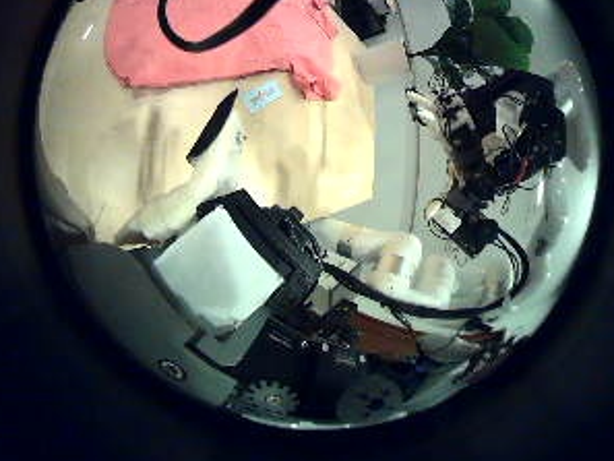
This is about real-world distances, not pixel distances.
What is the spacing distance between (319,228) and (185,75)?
1.562 feet

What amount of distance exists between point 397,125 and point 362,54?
2.120 feet

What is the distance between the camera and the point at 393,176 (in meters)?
0.986

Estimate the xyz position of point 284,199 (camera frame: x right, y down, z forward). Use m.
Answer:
(-0.052, -0.068, 0.363)

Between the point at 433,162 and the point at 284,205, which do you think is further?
the point at 433,162

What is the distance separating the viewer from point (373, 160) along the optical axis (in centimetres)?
64.2

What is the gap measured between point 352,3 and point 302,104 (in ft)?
4.028

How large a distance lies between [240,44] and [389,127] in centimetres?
108.9

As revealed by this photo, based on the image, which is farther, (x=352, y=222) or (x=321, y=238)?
(x=352, y=222)

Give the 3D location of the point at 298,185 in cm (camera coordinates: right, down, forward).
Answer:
(-2.1, -10.8, 37.7)

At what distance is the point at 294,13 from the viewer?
0.122 metres

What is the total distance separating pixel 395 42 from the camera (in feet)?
0.690

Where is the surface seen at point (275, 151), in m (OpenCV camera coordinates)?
(-0.068, -0.156, 0.297)

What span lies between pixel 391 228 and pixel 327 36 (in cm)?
125.4

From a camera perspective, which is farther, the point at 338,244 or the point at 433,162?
the point at 433,162

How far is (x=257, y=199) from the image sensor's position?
31.6 cm

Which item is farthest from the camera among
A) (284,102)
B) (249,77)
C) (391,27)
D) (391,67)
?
(391,27)

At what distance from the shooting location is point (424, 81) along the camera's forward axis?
52.6 centimetres

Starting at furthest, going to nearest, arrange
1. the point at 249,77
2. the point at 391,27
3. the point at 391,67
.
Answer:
the point at 391,27 → the point at 391,67 → the point at 249,77

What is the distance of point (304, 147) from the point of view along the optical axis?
345mm

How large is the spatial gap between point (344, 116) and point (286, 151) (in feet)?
0.886

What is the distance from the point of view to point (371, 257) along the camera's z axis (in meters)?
0.399

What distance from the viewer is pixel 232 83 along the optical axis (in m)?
0.173
